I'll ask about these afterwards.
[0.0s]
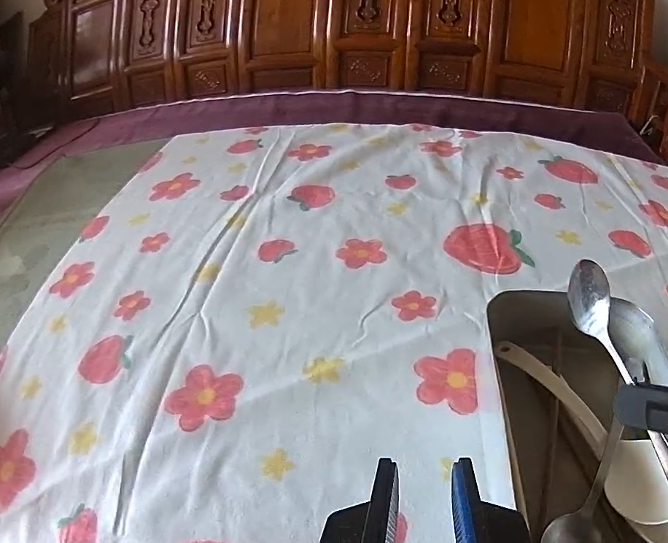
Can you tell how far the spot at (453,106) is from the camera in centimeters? 105.7 centimeters
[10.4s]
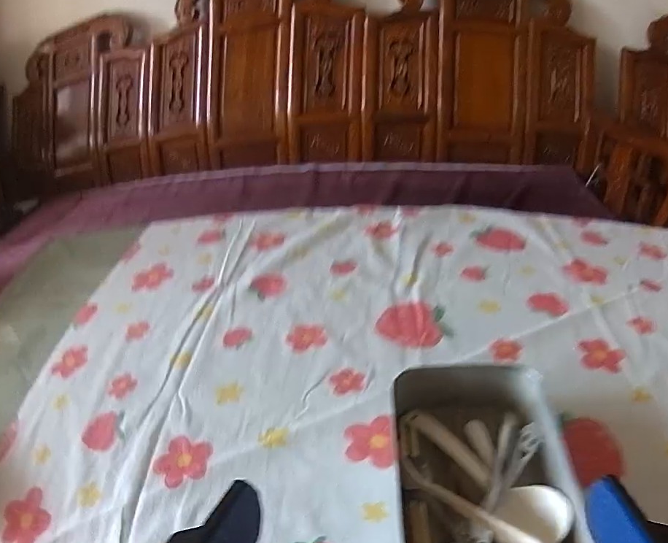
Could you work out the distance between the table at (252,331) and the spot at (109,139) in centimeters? 129.2 centimeters
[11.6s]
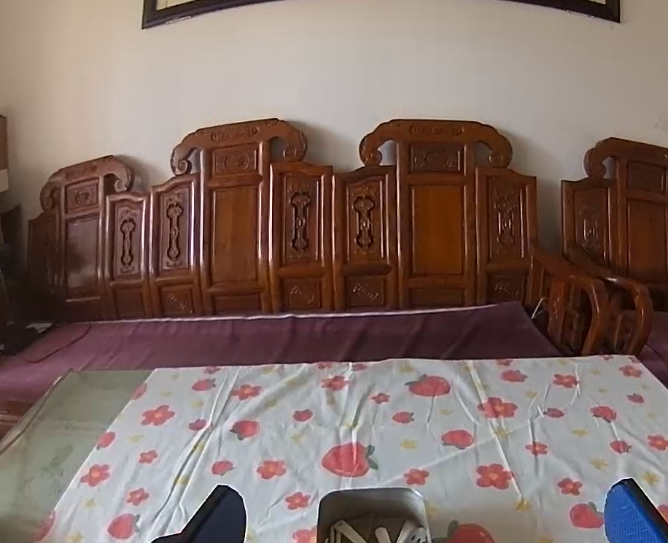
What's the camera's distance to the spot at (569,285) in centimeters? 109.9 centimeters
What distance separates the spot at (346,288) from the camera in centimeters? 154.1 centimeters
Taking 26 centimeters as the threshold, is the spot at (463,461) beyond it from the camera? yep
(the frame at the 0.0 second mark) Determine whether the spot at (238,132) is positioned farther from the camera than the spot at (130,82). nope
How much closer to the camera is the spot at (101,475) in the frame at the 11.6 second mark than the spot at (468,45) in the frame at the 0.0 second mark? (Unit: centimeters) 50.8 centimeters
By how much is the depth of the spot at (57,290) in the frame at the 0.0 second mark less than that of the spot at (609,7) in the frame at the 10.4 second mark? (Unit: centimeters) 66.7 centimeters
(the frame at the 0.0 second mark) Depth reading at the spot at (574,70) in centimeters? 106.6 centimeters
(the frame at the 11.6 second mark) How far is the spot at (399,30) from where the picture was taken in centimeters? 144.1 centimeters
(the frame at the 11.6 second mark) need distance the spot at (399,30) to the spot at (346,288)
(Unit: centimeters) 95.1 centimeters
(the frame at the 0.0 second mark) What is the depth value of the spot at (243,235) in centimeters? 44.1 centimeters
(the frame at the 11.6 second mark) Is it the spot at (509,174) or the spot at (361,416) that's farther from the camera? the spot at (509,174)
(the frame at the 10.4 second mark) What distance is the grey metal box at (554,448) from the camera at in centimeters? 27.7 centimeters
